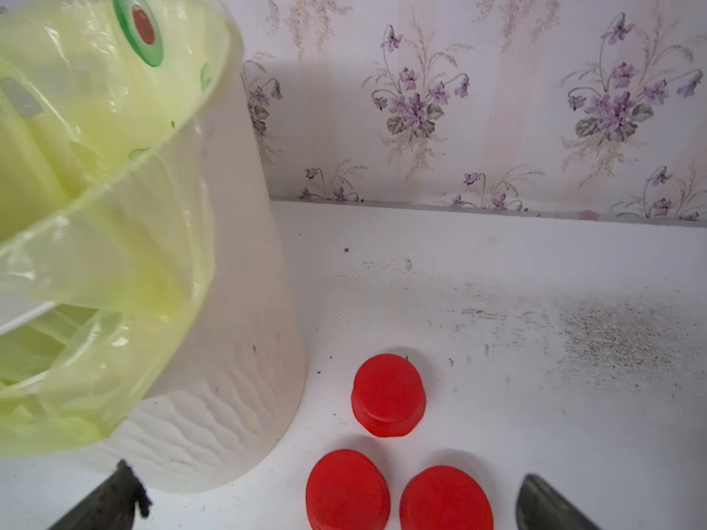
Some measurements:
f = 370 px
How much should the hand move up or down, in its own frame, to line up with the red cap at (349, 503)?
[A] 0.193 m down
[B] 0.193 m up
A
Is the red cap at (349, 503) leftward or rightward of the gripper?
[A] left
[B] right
B
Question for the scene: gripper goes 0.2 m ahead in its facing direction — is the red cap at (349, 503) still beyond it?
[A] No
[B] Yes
A
